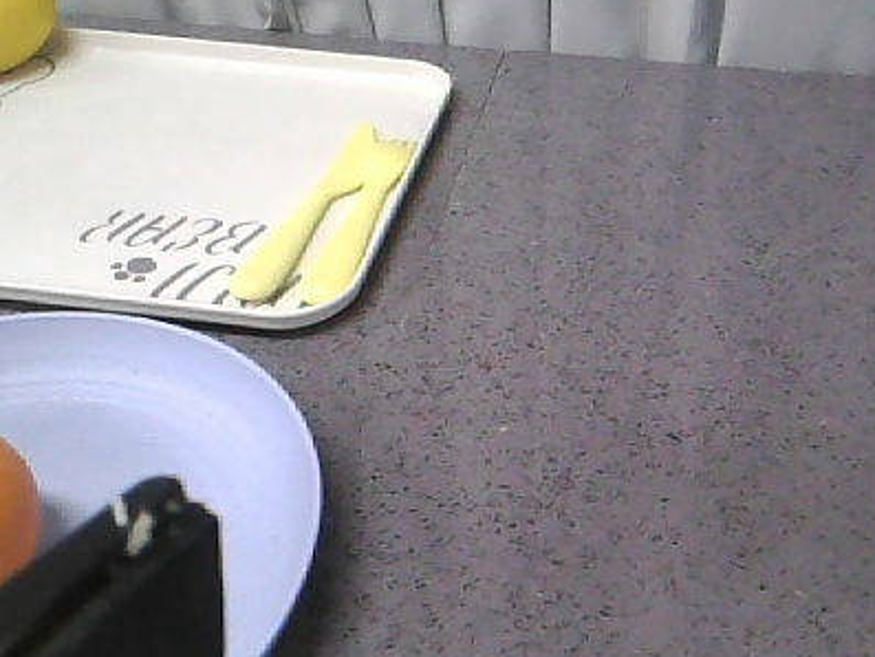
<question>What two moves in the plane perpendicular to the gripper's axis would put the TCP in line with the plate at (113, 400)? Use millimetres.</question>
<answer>The in-plane displacement from the gripper axis to the plate at (113, 400) amounts to 170 millimetres left and 132 millimetres down.</answer>
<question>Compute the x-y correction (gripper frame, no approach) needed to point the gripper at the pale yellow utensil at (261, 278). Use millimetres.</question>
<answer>In the gripper's frame, pointing the fingers straight at the pale yellow utensil at (261, 278) calls for a shift of 132 millimetres left and 115 millimetres down.</answer>
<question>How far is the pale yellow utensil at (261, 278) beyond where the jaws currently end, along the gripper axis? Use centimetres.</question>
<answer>The axial distance from the jaws to the pale yellow utensil at (261, 278) is 35.8 centimetres.</answer>
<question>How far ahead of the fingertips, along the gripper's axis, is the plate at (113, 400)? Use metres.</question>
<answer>Projected onto the approach axis, the distance from the fingertips to the plate at (113, 400) comes to 0.275 metres.</answer>
